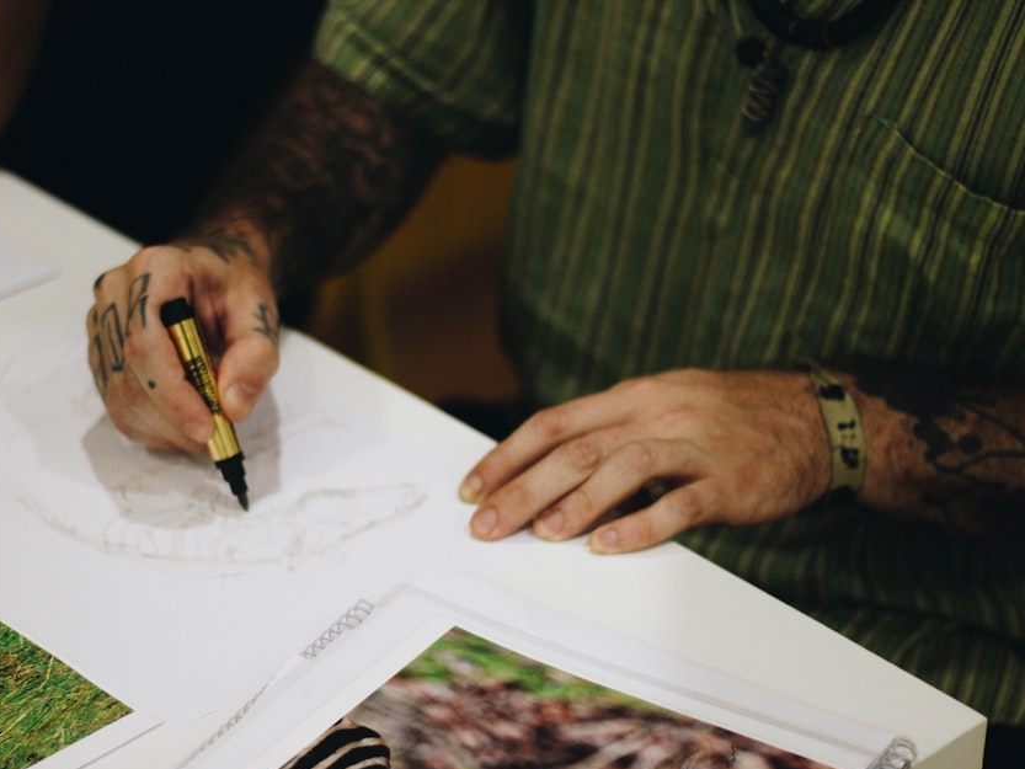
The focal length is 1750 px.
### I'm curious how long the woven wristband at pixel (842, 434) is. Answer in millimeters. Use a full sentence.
The real-world length of the woven wristband at pixel (842, 434) comes to approximately 66 mm.

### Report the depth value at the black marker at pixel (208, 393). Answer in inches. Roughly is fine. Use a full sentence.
The black marker at pixel (208, 393) sits 33 in from the camera.

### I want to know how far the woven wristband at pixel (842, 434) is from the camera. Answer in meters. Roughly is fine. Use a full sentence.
The woven wristband at pixel (842, 434) appears at a camera distance of 0.89 m.

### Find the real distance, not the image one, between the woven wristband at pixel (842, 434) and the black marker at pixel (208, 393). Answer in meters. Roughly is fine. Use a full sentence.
distance from the woven wristband at pixel (842, 434) to the black marker at pixel (208, 393) is roughly 0.32 m

